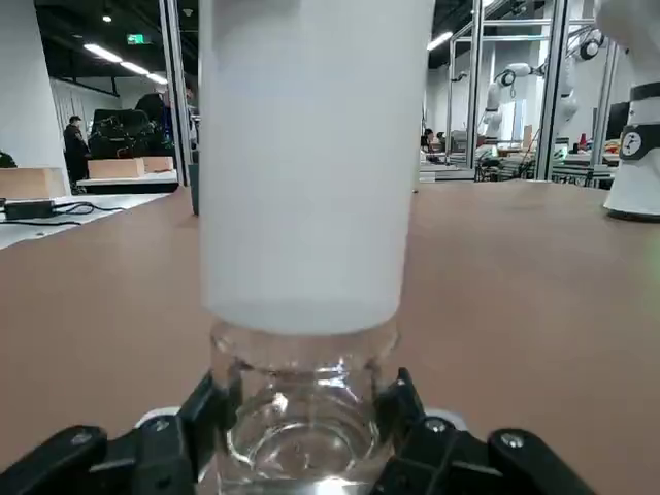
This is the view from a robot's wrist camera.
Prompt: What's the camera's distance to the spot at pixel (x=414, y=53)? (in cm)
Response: 10.7 cm

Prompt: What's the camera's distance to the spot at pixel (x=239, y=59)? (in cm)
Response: 10.0 cm

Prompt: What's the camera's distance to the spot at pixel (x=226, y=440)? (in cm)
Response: 12.8 cm

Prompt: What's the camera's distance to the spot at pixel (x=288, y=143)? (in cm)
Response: 10.2 cm

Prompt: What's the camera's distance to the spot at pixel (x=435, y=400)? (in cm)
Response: 20.5 cm

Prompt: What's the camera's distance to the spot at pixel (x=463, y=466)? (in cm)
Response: 9.6 cm

